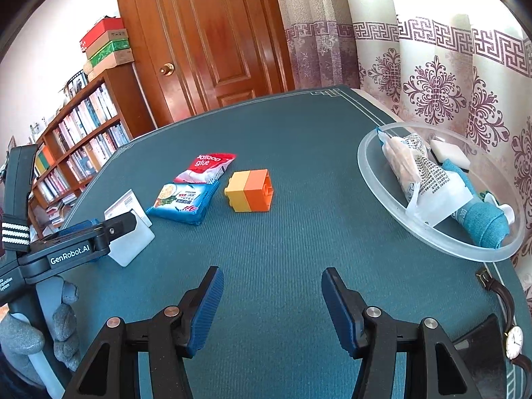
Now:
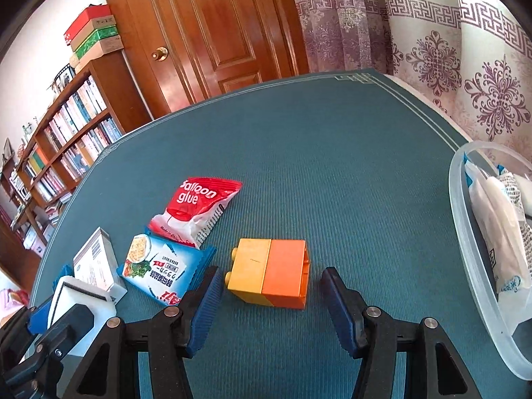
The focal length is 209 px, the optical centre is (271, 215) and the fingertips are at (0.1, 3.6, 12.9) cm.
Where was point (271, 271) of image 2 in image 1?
[249, 181]
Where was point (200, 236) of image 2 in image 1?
[209, 181]
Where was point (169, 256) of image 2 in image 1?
[190, 190]
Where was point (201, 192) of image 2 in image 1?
[211, 159]
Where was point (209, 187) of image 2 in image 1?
[216, 156]
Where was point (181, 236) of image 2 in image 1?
[197, 180]
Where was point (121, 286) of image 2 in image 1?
[149, 219]
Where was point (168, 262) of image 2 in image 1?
[189, 193]
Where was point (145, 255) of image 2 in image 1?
[172, 193]
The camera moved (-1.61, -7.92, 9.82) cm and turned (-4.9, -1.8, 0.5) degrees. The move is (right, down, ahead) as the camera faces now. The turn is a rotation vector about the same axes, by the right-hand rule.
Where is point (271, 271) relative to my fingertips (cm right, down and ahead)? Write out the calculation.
Same point in image 1: (249, 181)
Lens distortion: small
Without the rotation = (249, 181) rotated by (4.9, 1.8, -0.5) degrees = (255, 163)
Disparity in y = 163 − 271 = -108 px
Pixels from centre = 163 − 215 = -52 px
Depth = (focal length × move down − pixels from centre × move ahead) / disparity = (209 × (-7.92) − (-52) × 9.82) / (-108) = (-1655.28 − (-510.64)) / (-108) = -1144.64 / (-108) = 10.6 cm
Right of the camera = (x − centre x) × depth / focal length = (271 − 271) × 10.6 / 209 = 0.0 cm
Down from the camera = (y − centre y) × depth / focal length = (271 − 215) × 10.6 / 209 = 2.8 cm
Offset = (right, down, depth) − fingertips = (0.0, 2.8, 10.6) − (0.1, 3.6, 12.9) = (-0.1, -0.8, -2.3) cm
Would the fingertips close on that exact spot? maybe
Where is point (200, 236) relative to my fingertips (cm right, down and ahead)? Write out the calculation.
Same point in image 1: (209, 181)
Lens distortion: small
Without the rotation = (209, 181) rotated by (4.9, 1.8, -0.5) degrees = (215, 163)
Disparity in y = 163 − 236 = -73 px
Pixels from centre = 163 − 215 = -52 px
Depth = (focal length × move down − pixels from centre × move ahead) / disparity = (209 × (-7.92) − (-52) × 9.82) / (-73) = (-1655.28 − (-510.64)) / (-73) = -1144.64 / (-73) = 15.7 cm
Right of the camera ≈ -5.6 cm
Down from the camera ≈ 1.7 cm
Offset = (right, down, depth) − fingertips = (-5.6, 1.7, 15.7) − (0.1, 3.6, 12.9) = (-5.7, -1.9, 2.8) cm
Would the fingertips close on that exact spot? no
